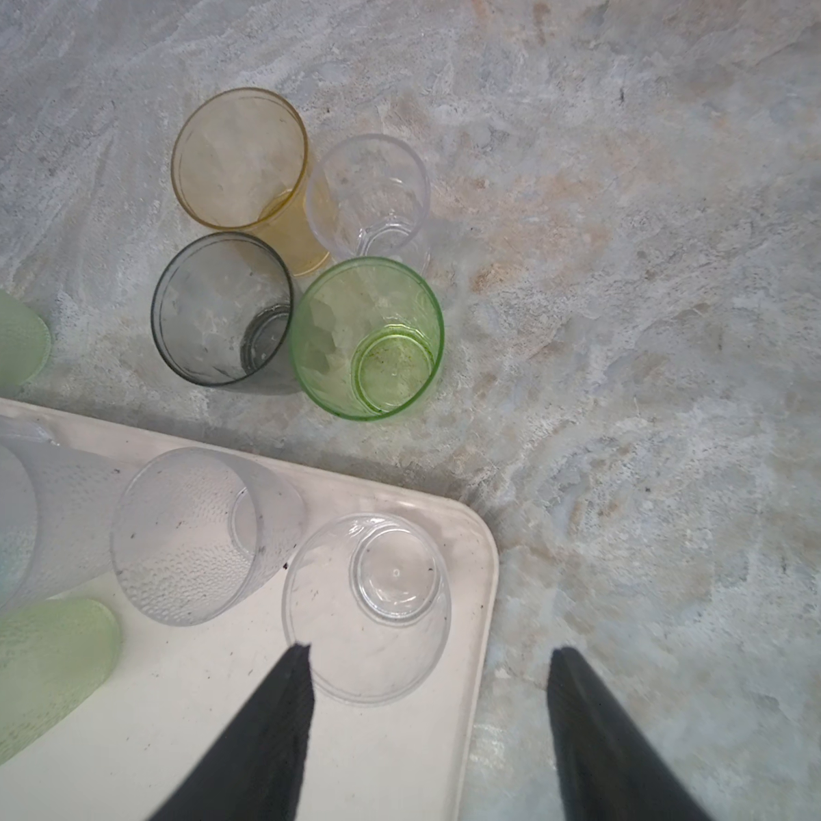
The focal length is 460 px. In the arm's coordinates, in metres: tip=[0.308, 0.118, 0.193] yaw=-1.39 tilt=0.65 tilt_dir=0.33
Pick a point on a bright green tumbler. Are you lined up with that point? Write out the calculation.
Bright green tumbler: at (367, 334)
Going straight down, the gripper lands at: (461, 560)
Error right in the picture ≈ -0.056 m
Error up in the picture ≈ 0.128 m
Picture right, in the arm's axes = (cos(yaw), sin(yaw)) = (cos(-1.39), sin(-1.39)) = (0.180, -0.984)
Picture up, in the arm's axes = (-sin(yaw), cos(yaw)) = (0.984, 0.180)
Move = error right × picture right + error up × picture up = -0.056 × (0.180, -0.984) + 0.128 × (0.984, 0.180) = (0.116, 0.078) m
Goal = tip + move = (0.308, 0.118) + (0.116, 0.078) = (0.424, 0.196) m
Length of the move = √(0.116² + 0.078²) = 0.140 m
Lined up (within 0.02 m)? 0.140 ≥ 0.02, so no
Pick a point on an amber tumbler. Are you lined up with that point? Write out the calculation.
Amber tumbler: at (239, 159)
Going straight down, the gripper lands at: (461, 560)
Error right in the picture ≈ -0.113 m
Error up in the picture ≈ 0.202 m
Picture right, in the arm's axes = (cos(yaw), sin(yaw)) = (cos(-1.39), sin(-1.39)) = (0.180, -0.984)
Picture up, in the arm's axes = (-sin(yaw), cos(yaw)) = (0.984, 0.180)
Move = error right × picture right + error up × picture up = -0.113 × (0.180, -0.984) + 0.202 × (0.984, 0.180) = (0.178, 0.148) m
Goal = tip + move = (0.308, 0.118) + (0.178, 0.148) = (0.486, 0.266) m
Length of the move = √(0.178² + 0.148²) = 0.231 m
Lined up (within 0.02 m)? 0.231 ≥ 0.02, so no
